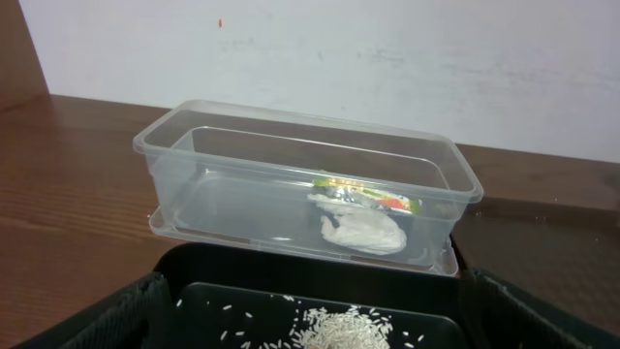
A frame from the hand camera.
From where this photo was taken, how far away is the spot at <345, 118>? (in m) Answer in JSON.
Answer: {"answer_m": 0.595}
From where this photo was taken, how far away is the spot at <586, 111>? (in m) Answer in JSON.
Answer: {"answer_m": 0.563}
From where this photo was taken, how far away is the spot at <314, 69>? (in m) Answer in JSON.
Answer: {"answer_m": 0.550}
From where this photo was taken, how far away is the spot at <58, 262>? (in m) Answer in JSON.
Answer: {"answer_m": 0.290}
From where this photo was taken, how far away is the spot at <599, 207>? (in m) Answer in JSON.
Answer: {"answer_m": 0.461}
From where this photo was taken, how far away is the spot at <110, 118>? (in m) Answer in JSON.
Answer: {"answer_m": 0.554}
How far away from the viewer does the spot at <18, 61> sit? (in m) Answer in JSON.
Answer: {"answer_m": 0.554}
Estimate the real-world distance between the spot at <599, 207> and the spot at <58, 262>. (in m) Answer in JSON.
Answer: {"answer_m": 0.683}
